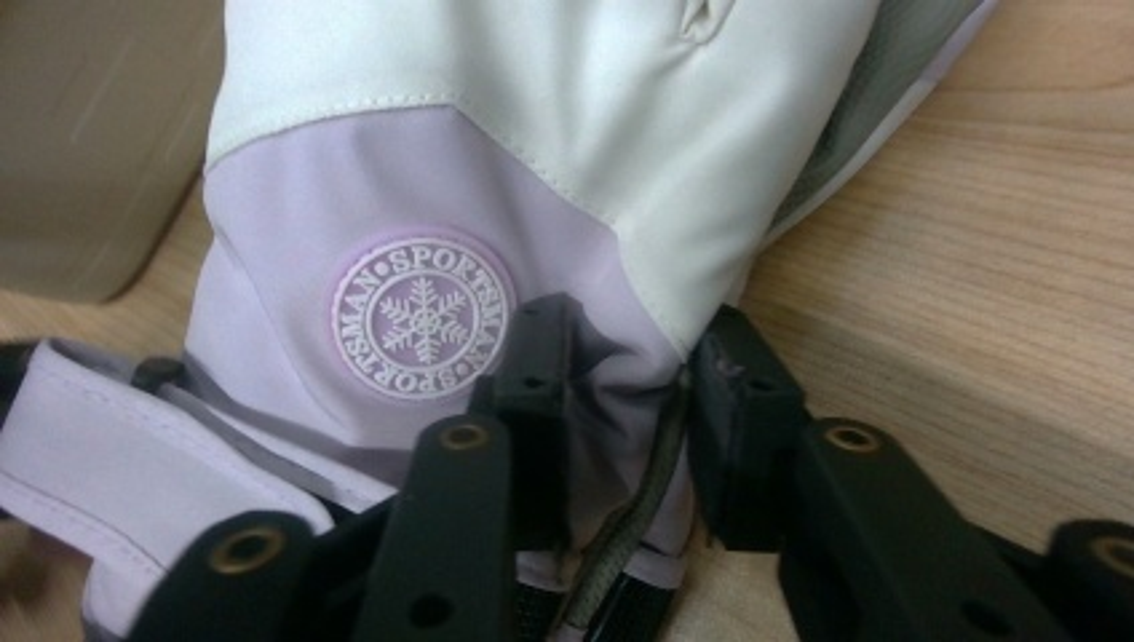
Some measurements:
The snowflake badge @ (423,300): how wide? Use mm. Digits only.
28
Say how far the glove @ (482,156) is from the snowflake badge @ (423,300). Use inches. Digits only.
1.0
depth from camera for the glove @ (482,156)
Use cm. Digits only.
8.8
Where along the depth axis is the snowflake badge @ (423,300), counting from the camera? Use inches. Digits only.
3.7
